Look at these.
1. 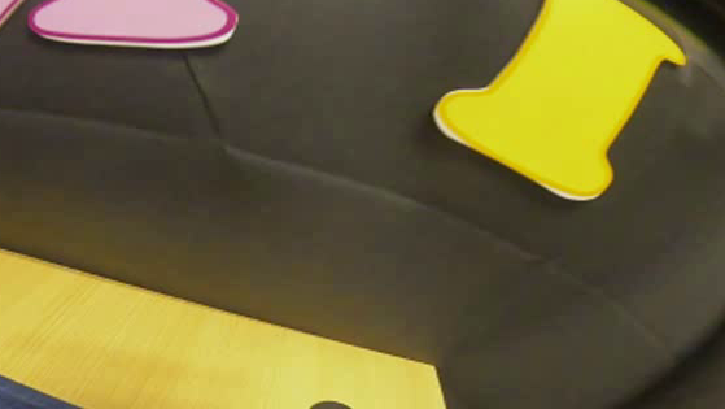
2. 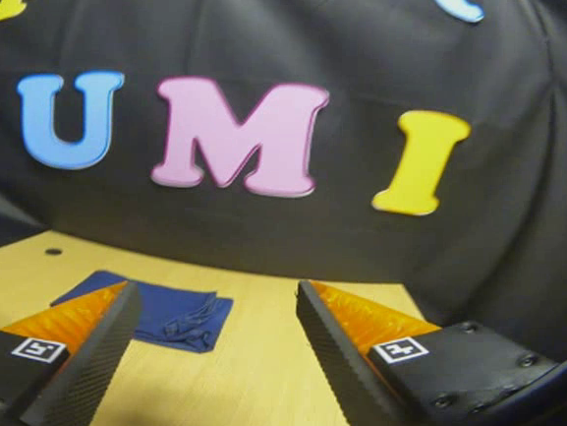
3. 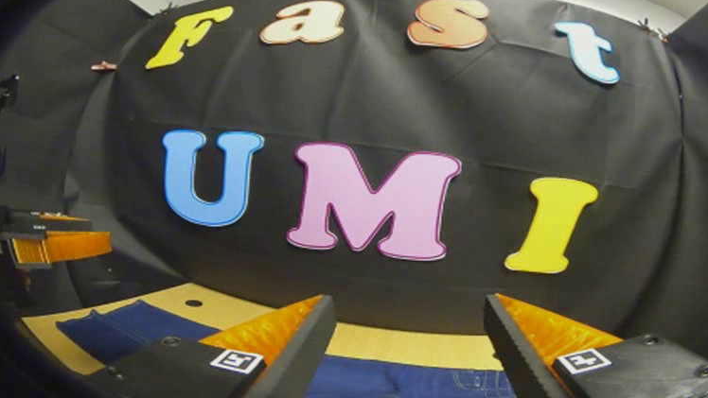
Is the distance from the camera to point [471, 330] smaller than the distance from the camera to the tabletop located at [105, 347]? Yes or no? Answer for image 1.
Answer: no
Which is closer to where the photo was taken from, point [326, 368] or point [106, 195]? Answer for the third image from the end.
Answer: point [106, 195]
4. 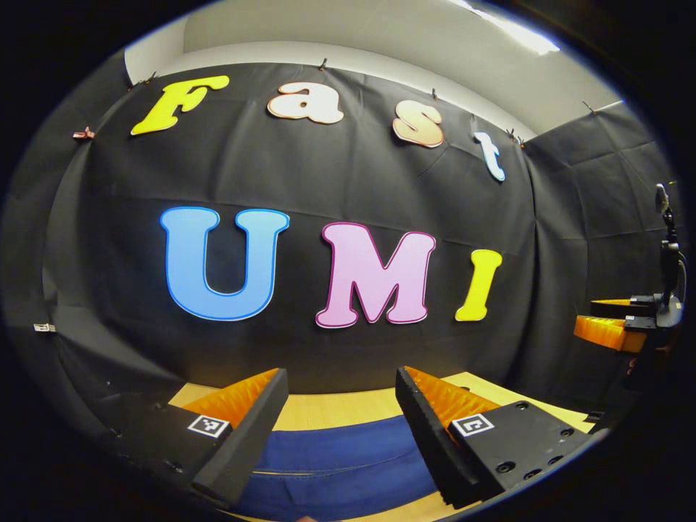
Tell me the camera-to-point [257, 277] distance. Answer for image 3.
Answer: 0.807 m
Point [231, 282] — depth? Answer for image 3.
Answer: 0.783 m
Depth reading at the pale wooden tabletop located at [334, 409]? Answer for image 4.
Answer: 0.573 m
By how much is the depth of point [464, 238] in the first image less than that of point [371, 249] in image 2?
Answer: 0.310 m
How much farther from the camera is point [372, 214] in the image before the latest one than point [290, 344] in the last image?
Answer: 0.171 m
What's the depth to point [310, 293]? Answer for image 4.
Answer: 0.560 m
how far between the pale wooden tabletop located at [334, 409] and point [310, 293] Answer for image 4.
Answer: 0.430 m
